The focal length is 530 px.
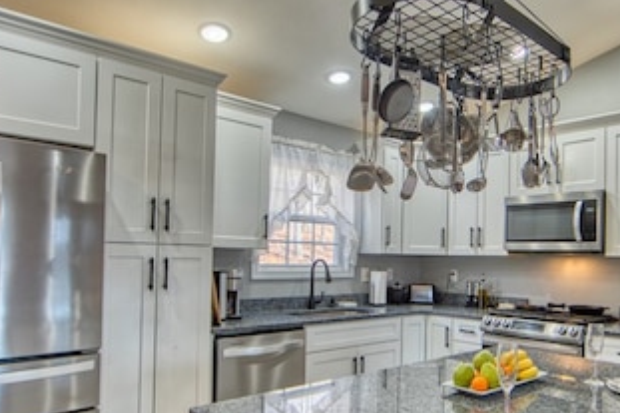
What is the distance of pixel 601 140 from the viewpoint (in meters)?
3.48

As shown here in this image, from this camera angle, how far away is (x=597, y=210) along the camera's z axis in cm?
336

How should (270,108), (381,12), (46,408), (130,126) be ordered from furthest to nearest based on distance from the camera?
(270,108), (130,126), (46,408), (381,12)

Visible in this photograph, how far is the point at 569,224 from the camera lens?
3.52m

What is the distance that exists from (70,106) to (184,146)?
0.57m

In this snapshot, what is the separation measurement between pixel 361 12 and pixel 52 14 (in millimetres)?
2276

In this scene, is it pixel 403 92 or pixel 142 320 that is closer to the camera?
pixel 403 92

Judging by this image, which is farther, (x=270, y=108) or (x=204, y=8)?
(x=270, y=108)

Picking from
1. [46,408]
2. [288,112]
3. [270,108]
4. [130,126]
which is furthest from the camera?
[288,112]

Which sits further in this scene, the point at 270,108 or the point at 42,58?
the point at 270,108

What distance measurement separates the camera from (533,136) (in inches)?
74.1

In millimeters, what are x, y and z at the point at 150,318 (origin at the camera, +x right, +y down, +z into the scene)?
(-810, 604, 2950)

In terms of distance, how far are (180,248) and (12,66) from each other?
1105 mm

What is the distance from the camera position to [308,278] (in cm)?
444

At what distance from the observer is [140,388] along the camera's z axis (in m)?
2.89

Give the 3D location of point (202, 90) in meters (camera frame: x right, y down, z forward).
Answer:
(-0.57, -0.64, 3.23)

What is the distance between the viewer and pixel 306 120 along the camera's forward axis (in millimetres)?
4515

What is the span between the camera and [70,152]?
2618 millimetres

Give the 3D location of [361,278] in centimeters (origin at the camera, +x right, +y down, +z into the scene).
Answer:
(50, 66, 476)

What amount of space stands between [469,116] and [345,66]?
2.14 meters

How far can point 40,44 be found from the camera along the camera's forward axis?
272cm

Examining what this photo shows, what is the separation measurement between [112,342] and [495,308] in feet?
9.32

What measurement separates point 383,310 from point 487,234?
3.47ft
